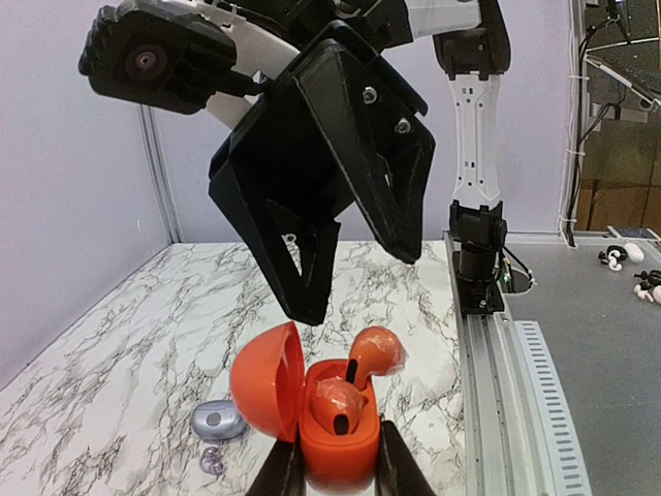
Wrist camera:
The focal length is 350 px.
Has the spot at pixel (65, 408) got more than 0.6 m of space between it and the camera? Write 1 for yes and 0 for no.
0
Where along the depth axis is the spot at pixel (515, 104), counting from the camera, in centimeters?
Roughly 60 cm from the viewpoint.
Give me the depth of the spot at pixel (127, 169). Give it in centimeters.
About 75 cm.
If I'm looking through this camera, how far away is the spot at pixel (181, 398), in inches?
15 in or so.
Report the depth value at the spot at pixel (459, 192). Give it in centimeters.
49 cm, roughly.
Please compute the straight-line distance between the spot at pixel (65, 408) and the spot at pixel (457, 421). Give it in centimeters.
~52 cm
